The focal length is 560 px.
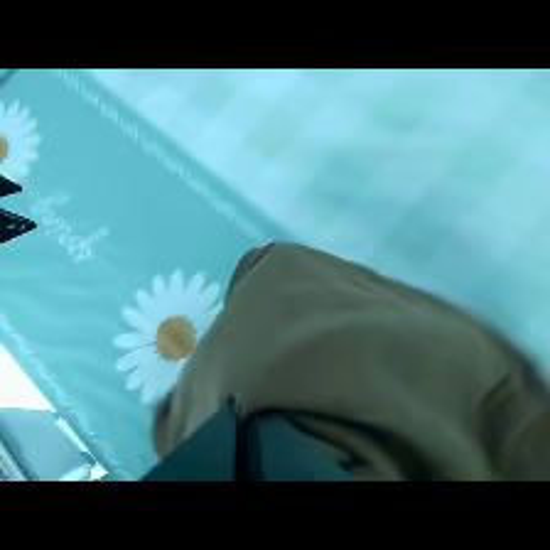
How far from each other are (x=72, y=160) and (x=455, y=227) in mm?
386

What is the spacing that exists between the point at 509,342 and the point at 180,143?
340mm

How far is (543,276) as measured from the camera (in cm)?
39.2

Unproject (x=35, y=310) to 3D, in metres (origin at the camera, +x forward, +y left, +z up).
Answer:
(0.557, 0.201, -0.005)

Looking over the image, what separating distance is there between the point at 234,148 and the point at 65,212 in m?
0.188

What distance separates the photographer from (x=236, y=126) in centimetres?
52.4

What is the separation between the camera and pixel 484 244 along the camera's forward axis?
413 mm

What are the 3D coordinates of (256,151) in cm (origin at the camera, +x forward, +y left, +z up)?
(50.9, -1.6, 14.0)

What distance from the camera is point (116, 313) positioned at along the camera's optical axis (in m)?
0.521

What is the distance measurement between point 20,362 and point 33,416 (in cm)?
5.9

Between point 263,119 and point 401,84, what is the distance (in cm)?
12.2

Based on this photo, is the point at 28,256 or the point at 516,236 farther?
the point at 28,256

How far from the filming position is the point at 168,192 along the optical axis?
0.530 metres

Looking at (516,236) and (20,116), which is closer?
(516,236)

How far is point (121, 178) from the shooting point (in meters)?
0.559

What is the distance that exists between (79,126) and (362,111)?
29.4 centimetres

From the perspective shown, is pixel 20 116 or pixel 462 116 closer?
pixel 462 116

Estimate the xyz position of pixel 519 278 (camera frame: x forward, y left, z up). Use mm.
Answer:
(398, -198, 19)

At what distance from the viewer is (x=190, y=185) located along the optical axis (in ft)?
1.712

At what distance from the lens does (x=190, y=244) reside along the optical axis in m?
0.508

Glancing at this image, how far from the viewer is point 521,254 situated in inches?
15.82
